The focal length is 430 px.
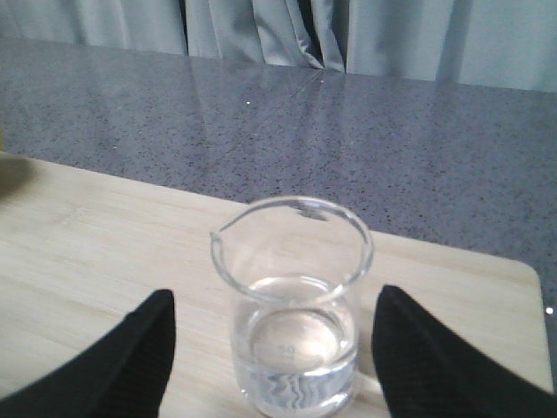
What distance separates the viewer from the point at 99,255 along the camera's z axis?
0.223 meters

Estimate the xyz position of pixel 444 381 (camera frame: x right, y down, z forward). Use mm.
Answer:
(29, 30, 77)

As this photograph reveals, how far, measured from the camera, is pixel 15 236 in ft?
0.778

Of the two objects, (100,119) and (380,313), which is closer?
(380,313)

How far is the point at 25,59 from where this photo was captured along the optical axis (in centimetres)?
60.9

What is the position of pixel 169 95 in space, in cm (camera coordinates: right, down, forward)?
(-12.1, -12.5, 47.8)

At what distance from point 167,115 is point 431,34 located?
0.309m

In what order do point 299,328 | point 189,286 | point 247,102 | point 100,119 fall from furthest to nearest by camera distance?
point 247,102, point 100,119, point 189,286, point 299,328

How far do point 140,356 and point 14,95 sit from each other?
1.649 ft

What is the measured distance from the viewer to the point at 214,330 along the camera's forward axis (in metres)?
0.180

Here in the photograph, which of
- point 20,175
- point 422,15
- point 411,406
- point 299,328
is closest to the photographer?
point 411,406

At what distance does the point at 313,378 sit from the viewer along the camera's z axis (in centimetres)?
15.4

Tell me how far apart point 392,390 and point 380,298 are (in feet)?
0.070

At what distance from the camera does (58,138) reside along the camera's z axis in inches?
15.25

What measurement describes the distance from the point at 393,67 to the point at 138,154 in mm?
325

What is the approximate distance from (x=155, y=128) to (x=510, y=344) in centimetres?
33.4

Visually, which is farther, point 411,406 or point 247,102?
point 247,102

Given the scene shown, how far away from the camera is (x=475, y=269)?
0.205m

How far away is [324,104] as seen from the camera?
44.7cm

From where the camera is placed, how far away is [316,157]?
1.138 feet

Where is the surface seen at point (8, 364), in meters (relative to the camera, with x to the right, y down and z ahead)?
(-0.103, 0.059, 0.167)

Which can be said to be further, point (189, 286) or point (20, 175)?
point (20, 175)

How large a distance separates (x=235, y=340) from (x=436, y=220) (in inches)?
6.51
